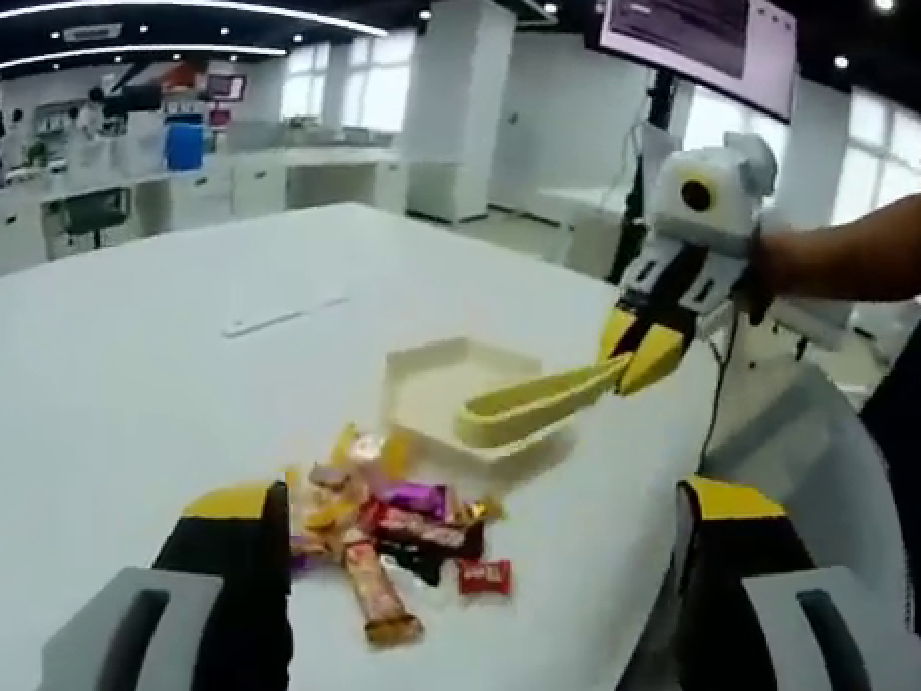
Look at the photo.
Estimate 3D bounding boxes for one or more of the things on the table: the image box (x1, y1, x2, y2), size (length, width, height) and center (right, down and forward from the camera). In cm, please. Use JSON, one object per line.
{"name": "wrapped candy bar", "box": [343, 532, 423, 647], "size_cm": [8.5, 3.4, 1.6], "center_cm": [-6.3, 17.4, 25.7]}
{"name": "wrapped candy bar", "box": [457, 560, 512, 597], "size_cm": [3.7, 1.8, 1.6], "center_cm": [1.4, 17.4, 27.7]}
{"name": "wrapped candy bar", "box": [329, 424, 409, 482], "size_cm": [6.6, 3.8, 2.9], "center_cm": [-8.1, 10.1, 36.9]}

